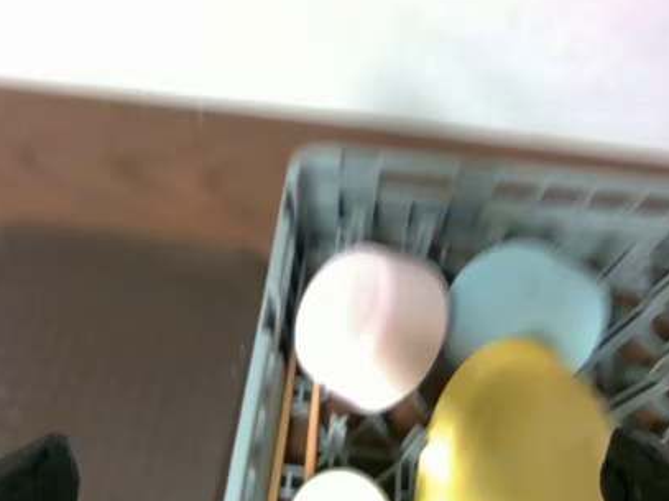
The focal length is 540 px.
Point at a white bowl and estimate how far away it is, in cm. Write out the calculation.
Position in the image: (372, 327)
Edges: (334, 397), (405, 254)
Size in pixels = sqrt((405 - 334)^2 + (397 - 254)^2) = 160 px
Real size ≈ 10.9 cm
Depth = focal length * real size / size in pixels = 540 * 10.9 / 160 = 36.8 cm
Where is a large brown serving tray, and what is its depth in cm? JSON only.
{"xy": [55, 368], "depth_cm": 44.1}
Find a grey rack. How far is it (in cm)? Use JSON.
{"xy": [301, 188], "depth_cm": 42.8}
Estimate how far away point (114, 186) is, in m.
0.539
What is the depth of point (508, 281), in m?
0.373
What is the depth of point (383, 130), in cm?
58.6
